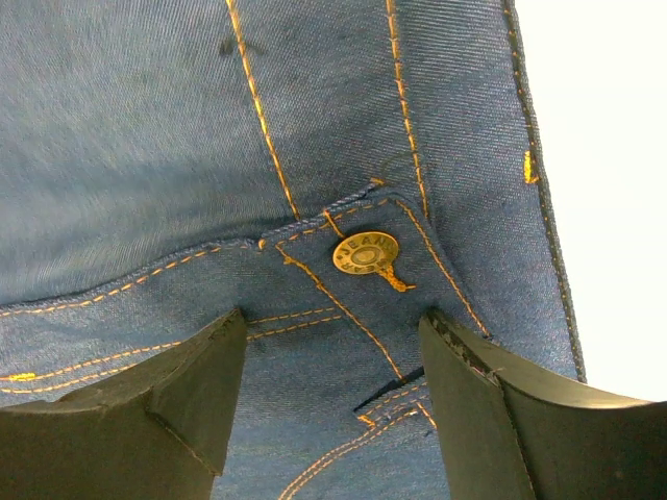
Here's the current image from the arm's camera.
Prompt: Estimate how far from the lens the surface at (x=225, y=214) is.
Response: About 12.5 centimeters.

Prompt: How far from the camera would you say the tan button at (x=364, y=253) is?
Response: I'd say 12.9 centimeters.

Prompt: What's the depth of the surface at (x=528, y=200) in this frame?
Response: It's 12.2 centimeters away.

Prompt: Depth estimate for the surface at (x=46, y=56), please.
Response: It's 10.5 centimeters away.

Prompt: Who's closer to the camera, the surface at (x=173, y=165) or the surface at (x=559, y=293)?
Response: The surface at (x=173, y=165) is nearer.

Prompt: From the viewpoint of this shot, is the surface at (x=40, y=254) under 7.1 centimeters away?
Response: no

Prompt: Where along the depth axis is the surface at (x=183, y=359), counting from the camera?
Response: Estimated at 9.6 centimeters.

Prompt: What is the Euclidean distance between the tan button at (x=364, y=253) and the surface at (x=46, y=56)?
Response: Estimated: 10.1 centimeters.

